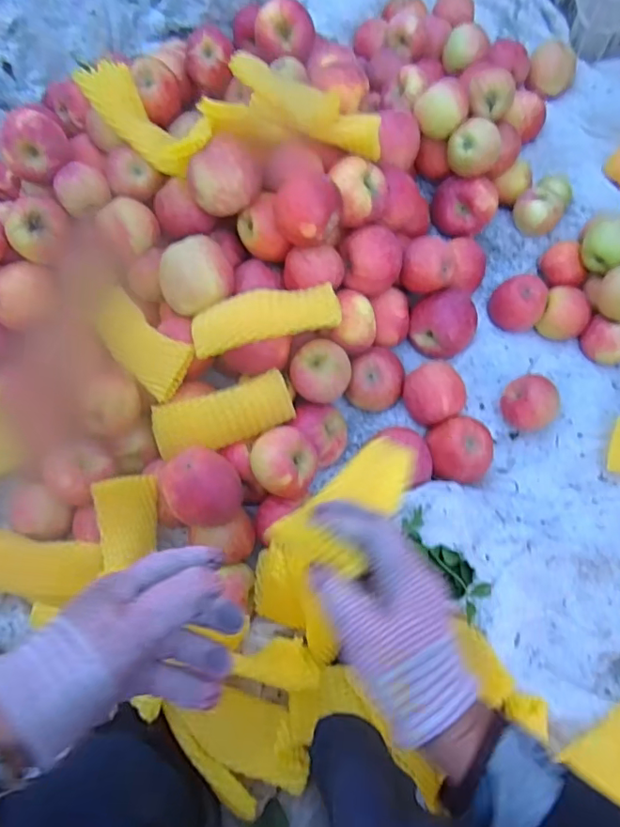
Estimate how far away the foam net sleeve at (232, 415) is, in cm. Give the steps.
Endpoints: (154, 438), (291, 396)
Physical size: about 15.7 cm
Apparent size = sqrt((291 - 154)^2 + (438 - 396)^2) = 143 px
Focal length: about 540 px
Distance = focal length * physical size / apparent size = 540 * 15.7 / 143 = 59.3 cm
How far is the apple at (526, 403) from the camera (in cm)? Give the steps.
Endpoints: (499, 404), (560, 403)
Physical size: about 7.3 cm
Apparent size = sqrt((560 - 499)^2 + (404 - 403)^2) = 61 px
Distance = focal length * physical size / apparent size = 540 * 7.3 / 61 = 64.6 cm
